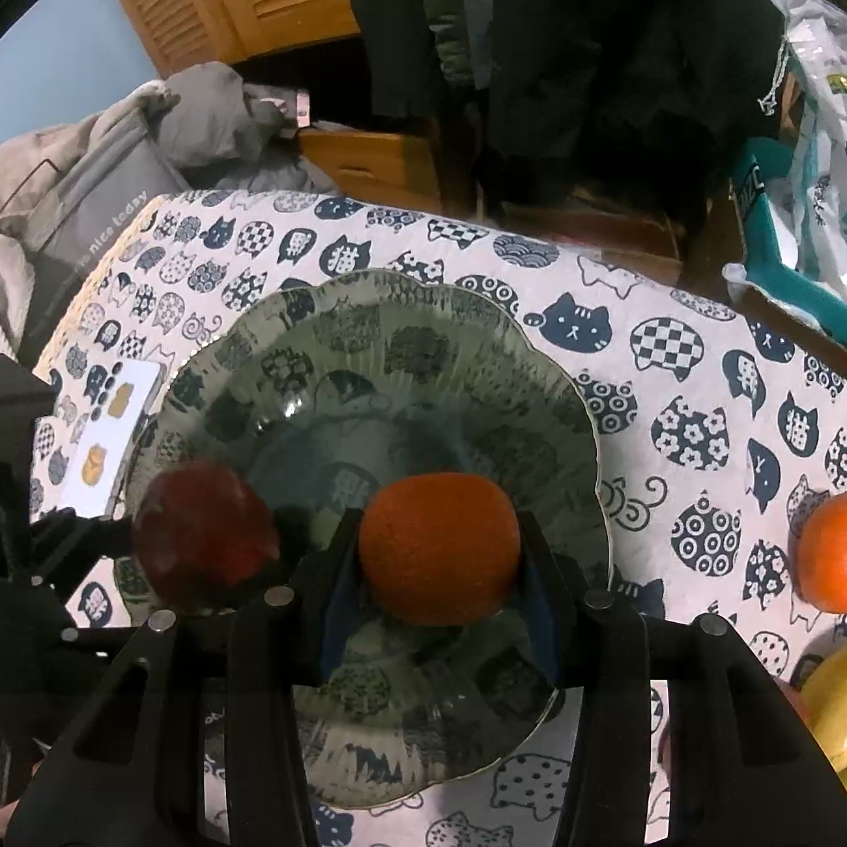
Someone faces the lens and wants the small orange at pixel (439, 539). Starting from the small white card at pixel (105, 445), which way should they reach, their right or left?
left
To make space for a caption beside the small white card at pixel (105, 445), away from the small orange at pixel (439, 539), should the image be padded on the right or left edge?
left
